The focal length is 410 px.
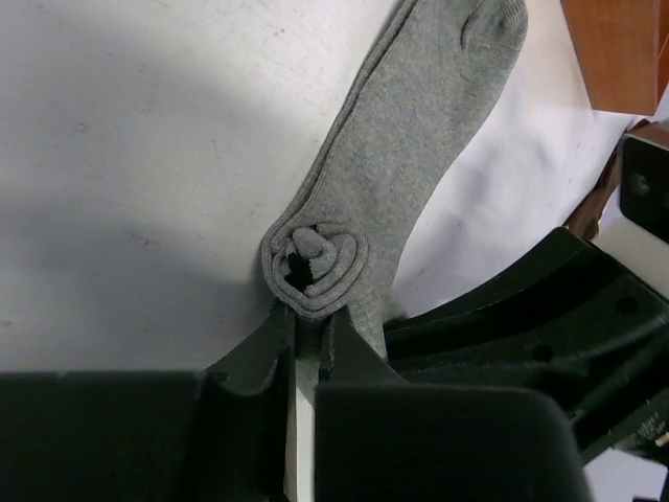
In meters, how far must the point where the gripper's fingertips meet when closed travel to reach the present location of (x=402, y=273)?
0.084

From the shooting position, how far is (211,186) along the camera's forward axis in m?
0.119

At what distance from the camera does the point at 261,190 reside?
13.4 cm

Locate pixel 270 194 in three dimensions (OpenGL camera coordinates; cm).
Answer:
(-2.1, 2.0, -13.6)

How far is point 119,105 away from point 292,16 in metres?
0.057

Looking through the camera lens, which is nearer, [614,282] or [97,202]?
[97,202]

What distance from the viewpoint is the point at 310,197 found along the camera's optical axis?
147 mm

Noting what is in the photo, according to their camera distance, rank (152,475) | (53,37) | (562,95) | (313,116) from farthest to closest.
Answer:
(562,95) → (313,116) → (53,37) → (152,475)

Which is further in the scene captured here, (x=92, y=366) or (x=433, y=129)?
(x=433, y=129)

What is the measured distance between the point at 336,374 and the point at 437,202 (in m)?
0.163

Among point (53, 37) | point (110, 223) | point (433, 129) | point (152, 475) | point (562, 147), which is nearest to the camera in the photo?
point (152, 475)

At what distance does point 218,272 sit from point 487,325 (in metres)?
0.118

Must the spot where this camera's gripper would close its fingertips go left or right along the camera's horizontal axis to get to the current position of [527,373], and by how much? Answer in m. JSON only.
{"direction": "right", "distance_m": 0.078}

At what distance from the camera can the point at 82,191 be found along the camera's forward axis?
0.095m

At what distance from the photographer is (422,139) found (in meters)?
0.181

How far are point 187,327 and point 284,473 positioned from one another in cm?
7.2

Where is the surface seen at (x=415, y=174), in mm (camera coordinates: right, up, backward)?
(38, 36, -186)

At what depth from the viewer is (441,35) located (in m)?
0.165

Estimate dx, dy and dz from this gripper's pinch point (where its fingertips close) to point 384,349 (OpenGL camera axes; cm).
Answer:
(2.8, -2.4, -2.8)

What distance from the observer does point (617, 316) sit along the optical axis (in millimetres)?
146

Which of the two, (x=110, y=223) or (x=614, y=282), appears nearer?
(x=110, y=223)

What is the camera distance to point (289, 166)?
138 millimetres

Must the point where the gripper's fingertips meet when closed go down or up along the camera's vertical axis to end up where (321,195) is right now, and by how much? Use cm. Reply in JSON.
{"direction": "up", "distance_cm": 3.9}

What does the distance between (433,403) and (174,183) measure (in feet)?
0.323

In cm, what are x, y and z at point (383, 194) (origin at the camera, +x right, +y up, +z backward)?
(2.1, 2.5, -17.4)

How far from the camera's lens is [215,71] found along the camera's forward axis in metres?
0.108
